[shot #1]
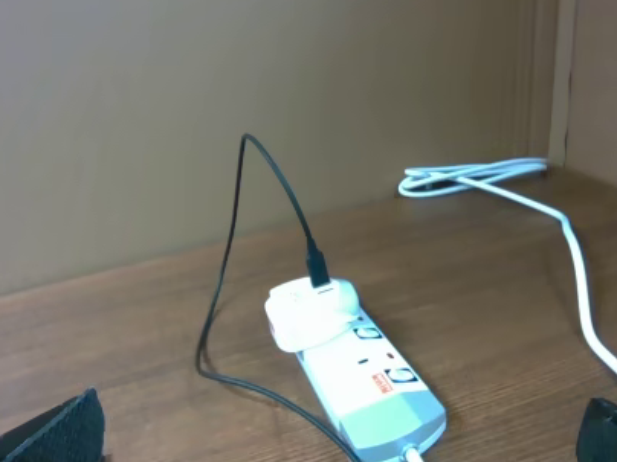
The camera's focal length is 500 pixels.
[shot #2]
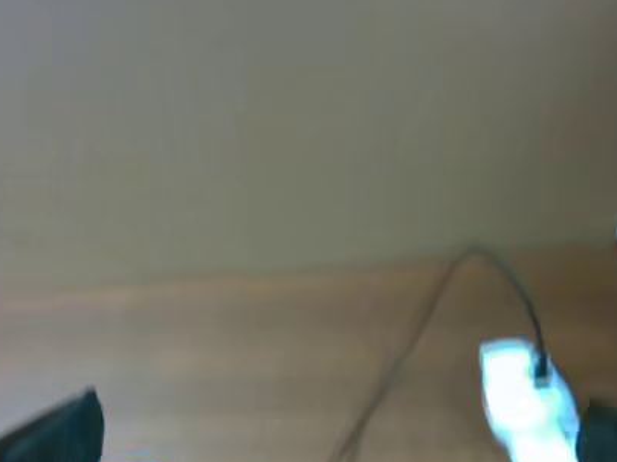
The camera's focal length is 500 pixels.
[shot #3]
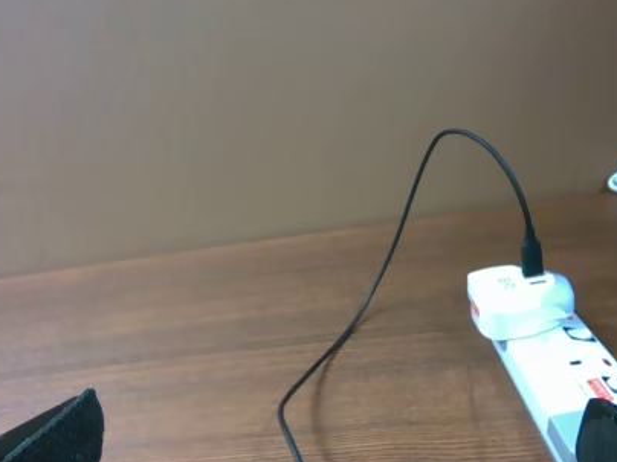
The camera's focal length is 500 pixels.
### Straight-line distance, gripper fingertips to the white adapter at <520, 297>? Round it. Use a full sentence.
Measured at the fingertips, my distance to the white adapter at <520, 297> is 11 inches.

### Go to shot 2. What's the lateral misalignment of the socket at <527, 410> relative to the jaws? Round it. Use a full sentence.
The horizontal offset in the image from the tool tip to the socket at <527, 410> is 6 inches to the right.

